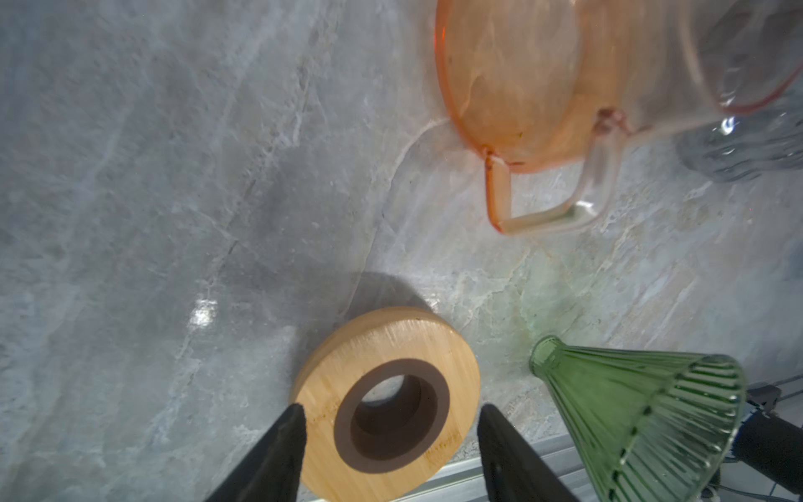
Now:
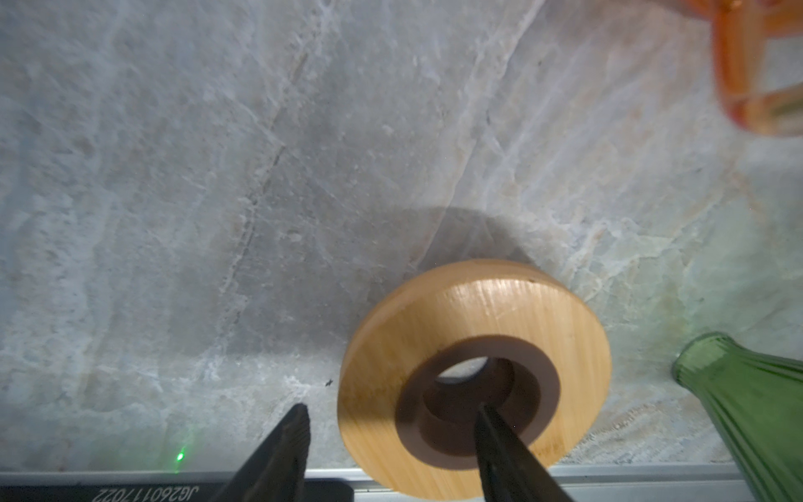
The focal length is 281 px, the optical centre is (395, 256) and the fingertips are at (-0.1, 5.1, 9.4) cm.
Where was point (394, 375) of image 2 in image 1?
[331, 402]
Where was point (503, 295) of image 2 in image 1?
[401, 331]
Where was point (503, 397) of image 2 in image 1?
[415, 408]
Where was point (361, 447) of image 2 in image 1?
[309, 469]
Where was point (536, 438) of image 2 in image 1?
[440, 432]
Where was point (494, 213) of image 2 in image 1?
[394, 273]
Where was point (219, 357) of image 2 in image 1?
[170, 419]
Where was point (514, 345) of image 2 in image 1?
[414, 364]
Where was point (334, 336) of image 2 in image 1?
[279, 382]
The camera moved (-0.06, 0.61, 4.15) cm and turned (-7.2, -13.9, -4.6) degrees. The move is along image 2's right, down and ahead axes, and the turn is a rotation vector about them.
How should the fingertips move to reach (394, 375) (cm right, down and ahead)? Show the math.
Same point in image 1: (331, 402)
Lens distortion: small, but non-square pixels can throw off triangulation
Depth by eye ~ 9.1 cm
Right of the camera ~ 0.0 cm
Down from the camera ~ 3.6 cm
Offset = (right, down, depth) - fingertips = (0.0, 3.6, 9.1) - (-0.1, 5.1, 9.4) = (0.1, -1.5, -0.3) cm
Between the fingers? maybe
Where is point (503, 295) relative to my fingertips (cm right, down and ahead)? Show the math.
Same point in image 1: (401, 331)
Lens distortion: small
Corrected for the turn = (401, 331) rotated by (7.2, 13.9, 4.6) degrees = (465, 299)
Parallax in x = 465 - 503 = -38 px
Pixels from centre = 465 - 395 = 70 px
Depth = (focal length * move right - pixels from centre * move ahead) / parallax = (281 * (-0.06) - 70 * 4.15) / (-38) = (-16.86 - 290.5) / (-38) = -307.36 / (-38) = 8.1 cm
Right of the camera = (x - centre x) * depth / focal length = (503 - 395) * 8.1 / 281 = 3.1 cm
Down from the camera = (y - centre y) * depth / focal length = (295 - 256) * 8.1 / 281 = 1.1 cm
Offset = (right, down, depth) - fingertips = (3.1, 1.1, 8.1) - (-0.1, 5.1, 9.4) = (3.2, -4.0, -1.3) cm
Between the fingers? no
